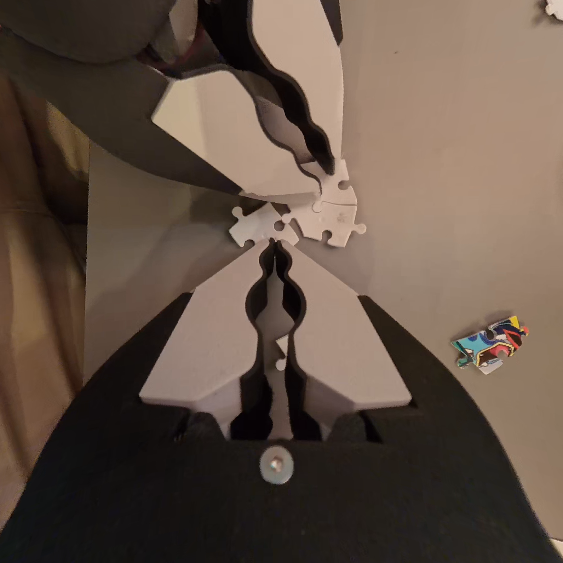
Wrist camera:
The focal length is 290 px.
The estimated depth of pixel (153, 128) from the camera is 8.0cm.
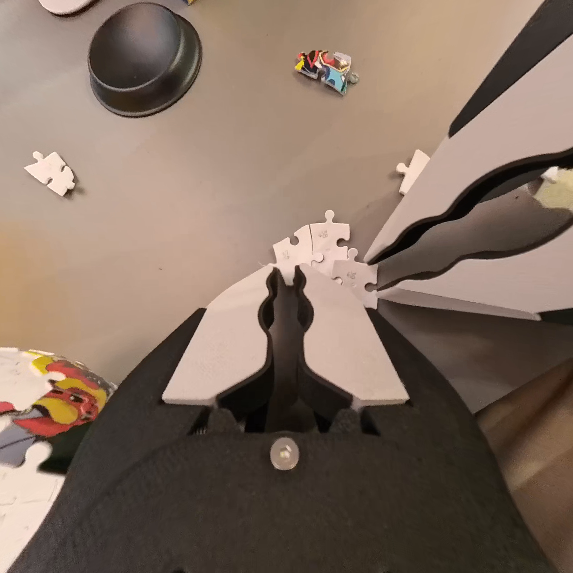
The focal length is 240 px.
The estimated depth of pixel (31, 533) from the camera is 6.5cm.
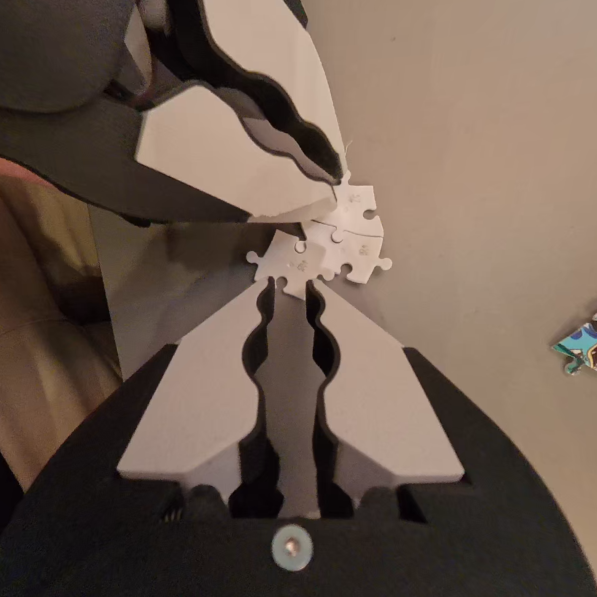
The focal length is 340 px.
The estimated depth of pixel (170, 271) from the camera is 16.4cm.
